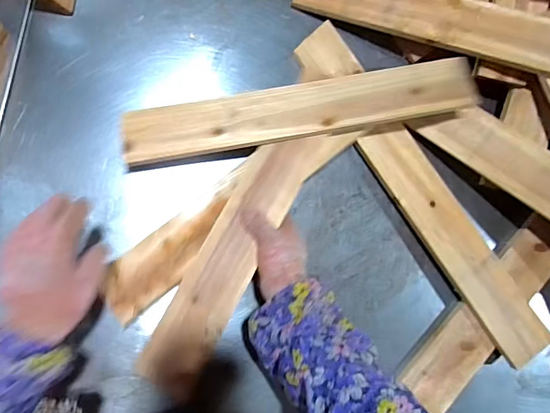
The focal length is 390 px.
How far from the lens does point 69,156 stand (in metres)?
0.537

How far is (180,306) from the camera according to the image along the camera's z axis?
49.7 centimetres

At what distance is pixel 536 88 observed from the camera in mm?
653

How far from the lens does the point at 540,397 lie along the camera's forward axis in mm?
664

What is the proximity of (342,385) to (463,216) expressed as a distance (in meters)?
0.359

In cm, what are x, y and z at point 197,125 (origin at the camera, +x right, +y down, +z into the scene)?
(-10.9, -11.3, 53.6)

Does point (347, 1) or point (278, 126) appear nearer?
point (278, 126)

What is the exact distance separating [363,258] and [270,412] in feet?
0.860

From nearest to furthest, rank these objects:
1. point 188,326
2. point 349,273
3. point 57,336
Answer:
point 57,336 < point 188,326 < point 349,273

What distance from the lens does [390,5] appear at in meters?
0.619

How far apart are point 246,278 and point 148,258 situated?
0.137 meters

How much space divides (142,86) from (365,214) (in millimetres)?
398

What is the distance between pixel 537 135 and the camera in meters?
0.673

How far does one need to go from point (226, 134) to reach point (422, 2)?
357 millimetres

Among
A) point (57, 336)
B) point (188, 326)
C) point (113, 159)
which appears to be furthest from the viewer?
point (113, 159)

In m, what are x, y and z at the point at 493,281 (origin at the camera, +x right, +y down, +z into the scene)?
(0.326, 0.112, 0.637)

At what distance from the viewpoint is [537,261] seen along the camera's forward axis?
27.11 inches

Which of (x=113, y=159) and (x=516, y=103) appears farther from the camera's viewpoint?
(x=516, y=103)

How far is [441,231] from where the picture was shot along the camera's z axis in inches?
24.99

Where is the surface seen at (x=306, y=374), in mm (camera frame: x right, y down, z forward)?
(31, 178, 424)

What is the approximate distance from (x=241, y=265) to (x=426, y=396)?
34.0 cm

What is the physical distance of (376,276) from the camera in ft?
2.064

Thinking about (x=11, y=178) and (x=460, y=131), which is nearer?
(x=11, y=178)
